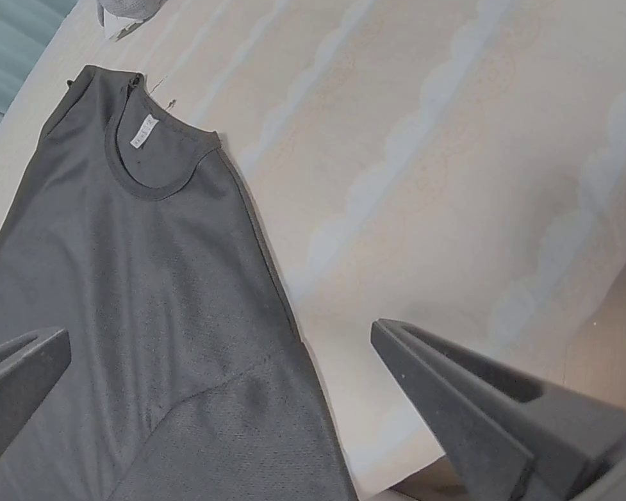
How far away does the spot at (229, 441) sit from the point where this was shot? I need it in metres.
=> 0.149 metres
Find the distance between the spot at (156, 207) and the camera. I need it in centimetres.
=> 21.9 centimetres
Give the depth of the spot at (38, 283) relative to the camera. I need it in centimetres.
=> 28.1 centimetres
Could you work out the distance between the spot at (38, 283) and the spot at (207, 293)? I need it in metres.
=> 0.253 metres
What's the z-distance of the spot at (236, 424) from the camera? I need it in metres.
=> 0.149 metres
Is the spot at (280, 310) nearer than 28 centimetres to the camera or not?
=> yep
